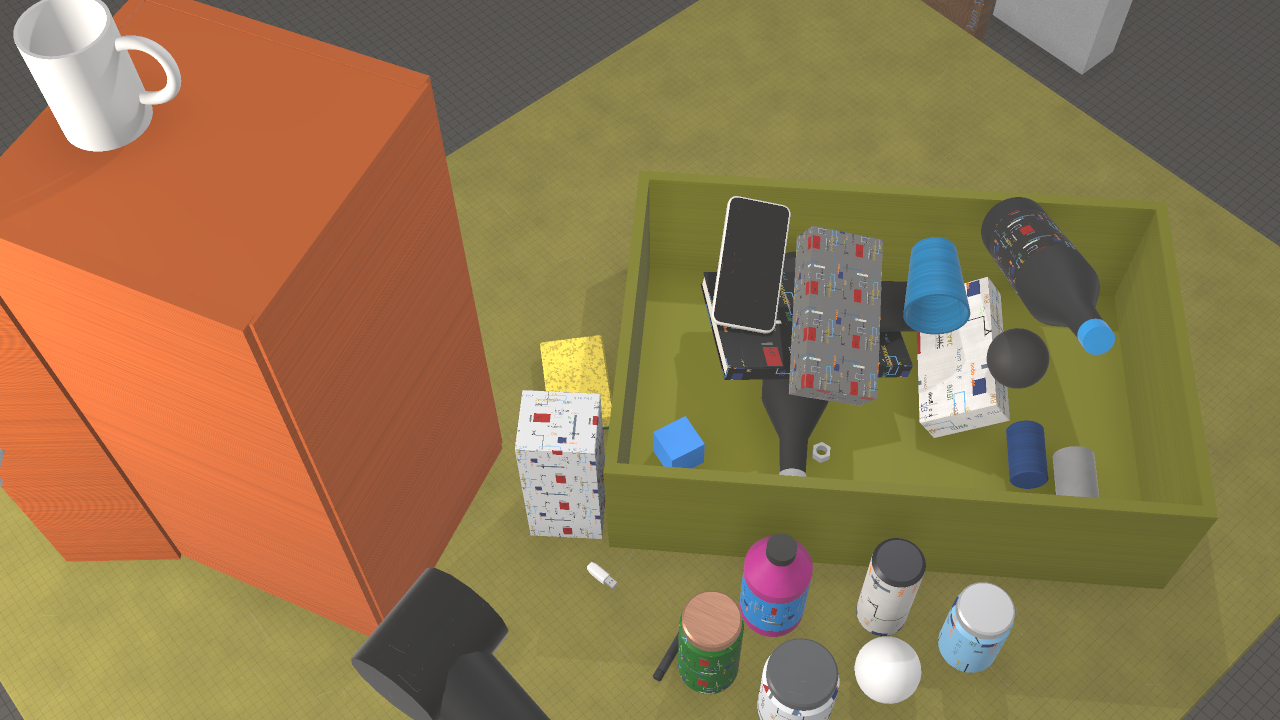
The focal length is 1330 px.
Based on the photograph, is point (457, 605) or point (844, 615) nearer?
point (457, 605)

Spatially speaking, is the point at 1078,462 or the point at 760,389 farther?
the point at 760,389

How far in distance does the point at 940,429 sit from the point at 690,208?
388 mm

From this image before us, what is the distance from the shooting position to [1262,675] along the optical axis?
2.337 m

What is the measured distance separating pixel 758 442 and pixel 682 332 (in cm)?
17.7

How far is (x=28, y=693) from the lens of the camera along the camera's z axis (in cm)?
138.6

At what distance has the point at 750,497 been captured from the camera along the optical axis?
1343 mm

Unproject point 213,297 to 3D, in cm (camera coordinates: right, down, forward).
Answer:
(-30.1, -4.4, 94.1)

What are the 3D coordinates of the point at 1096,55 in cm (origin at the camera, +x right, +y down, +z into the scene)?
(107.2, -71.5, 312.5)

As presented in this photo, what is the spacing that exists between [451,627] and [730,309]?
76.6 centimetres

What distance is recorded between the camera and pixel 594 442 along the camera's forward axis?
4.329ft

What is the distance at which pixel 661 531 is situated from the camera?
4.679 feet

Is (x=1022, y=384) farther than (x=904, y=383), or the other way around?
(x=904, y=383)

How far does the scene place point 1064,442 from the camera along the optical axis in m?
1.531

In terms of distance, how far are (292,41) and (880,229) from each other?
760 mm

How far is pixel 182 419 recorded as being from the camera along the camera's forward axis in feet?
3.670

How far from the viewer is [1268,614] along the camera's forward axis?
55.75 inches
